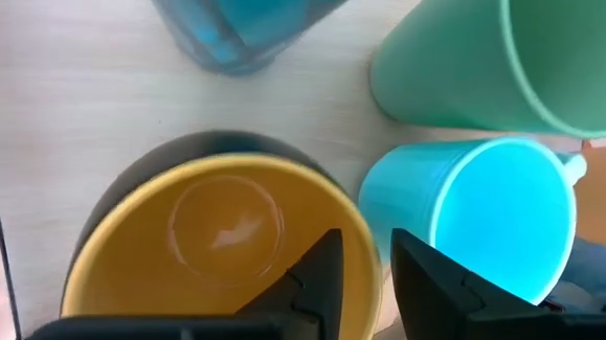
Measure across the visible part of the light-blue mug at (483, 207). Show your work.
True size ≈ 11.1 cm
Endpoints: (366, 175), (574, 233)
Size in pixels = √((574 − 366)² + (233 − 175)²) = 216 px
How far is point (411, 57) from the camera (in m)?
0.158
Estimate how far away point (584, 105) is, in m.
0.140
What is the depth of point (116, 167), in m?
0.170
